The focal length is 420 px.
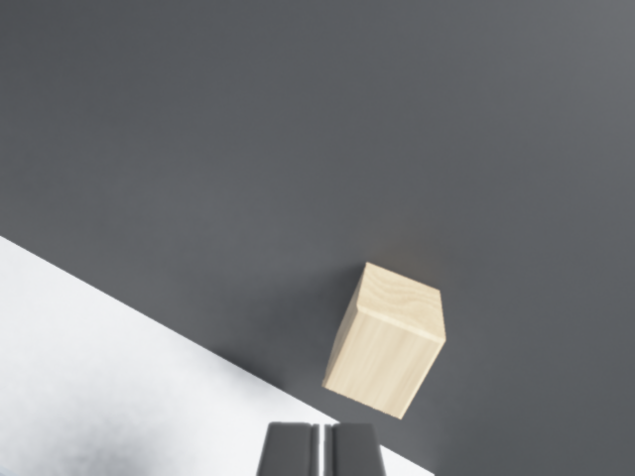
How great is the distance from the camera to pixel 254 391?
185mm

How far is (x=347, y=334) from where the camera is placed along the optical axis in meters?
0.133

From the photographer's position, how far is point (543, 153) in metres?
0.134

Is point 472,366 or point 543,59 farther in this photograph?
point 472,366

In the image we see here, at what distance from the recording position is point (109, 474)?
0.432 feet

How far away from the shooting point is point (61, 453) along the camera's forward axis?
0.428ft

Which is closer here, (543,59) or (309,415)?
(543,59)

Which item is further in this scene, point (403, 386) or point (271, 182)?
point (271, 182)

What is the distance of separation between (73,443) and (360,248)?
0.116 meters

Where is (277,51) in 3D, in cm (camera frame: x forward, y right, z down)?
(14.0, -1.3, -6.3)

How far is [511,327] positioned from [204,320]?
5.00 inches

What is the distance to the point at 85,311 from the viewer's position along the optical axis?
0.590 feet

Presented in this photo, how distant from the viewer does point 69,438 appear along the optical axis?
0.443 feet

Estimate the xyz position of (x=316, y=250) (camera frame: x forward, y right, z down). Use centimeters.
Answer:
(16.3, -0.1, 0.5)

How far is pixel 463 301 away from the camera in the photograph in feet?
0.518

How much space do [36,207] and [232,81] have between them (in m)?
0.110

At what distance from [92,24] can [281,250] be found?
0.349 feet
